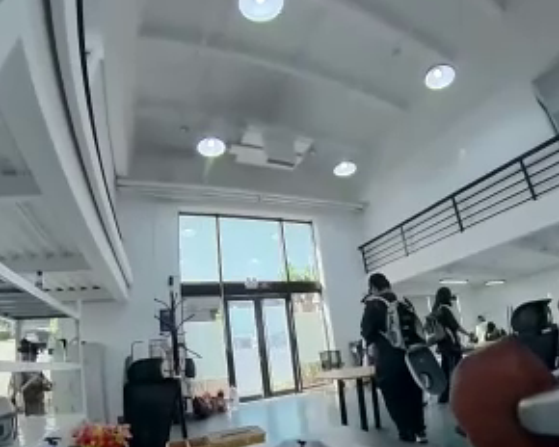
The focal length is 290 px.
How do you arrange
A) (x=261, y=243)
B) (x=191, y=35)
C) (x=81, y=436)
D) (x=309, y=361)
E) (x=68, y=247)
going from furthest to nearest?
(x=261, y=243) > (x=309, y=361) > (x=191, y=35) > (x=68, y=247) > (x=81, y=436)

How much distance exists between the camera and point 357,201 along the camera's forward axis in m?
7.852

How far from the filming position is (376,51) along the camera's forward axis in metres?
4.641

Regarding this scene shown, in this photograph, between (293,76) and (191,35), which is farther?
(293,76)

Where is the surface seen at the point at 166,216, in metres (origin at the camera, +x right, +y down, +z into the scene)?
(-2.492, -0.208, 6.350)

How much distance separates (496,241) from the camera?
421.5 cm

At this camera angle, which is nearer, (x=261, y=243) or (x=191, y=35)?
(x=191, y=35)

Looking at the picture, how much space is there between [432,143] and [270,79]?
349.3cm

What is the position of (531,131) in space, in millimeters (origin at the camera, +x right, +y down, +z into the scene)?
(3936, -1700, 3817)

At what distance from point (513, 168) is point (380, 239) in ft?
11.330

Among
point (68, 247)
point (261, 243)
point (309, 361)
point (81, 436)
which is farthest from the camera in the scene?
point (261, 243)

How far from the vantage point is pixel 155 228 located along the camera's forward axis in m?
6.109

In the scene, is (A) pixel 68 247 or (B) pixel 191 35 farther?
(B) pixel 191 35

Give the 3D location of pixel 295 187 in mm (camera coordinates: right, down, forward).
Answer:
(403, -896, 7357)

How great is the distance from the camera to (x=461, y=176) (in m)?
5.058

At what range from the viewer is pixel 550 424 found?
0.104 m

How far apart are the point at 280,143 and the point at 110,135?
3303 mm

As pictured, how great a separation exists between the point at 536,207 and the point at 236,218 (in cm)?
613.0

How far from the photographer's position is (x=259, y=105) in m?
5.621

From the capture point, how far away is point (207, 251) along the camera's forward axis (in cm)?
650.4

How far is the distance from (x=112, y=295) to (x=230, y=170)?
3.748 m

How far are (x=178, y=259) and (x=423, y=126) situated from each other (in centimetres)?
590.3

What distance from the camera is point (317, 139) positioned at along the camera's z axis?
6.518m
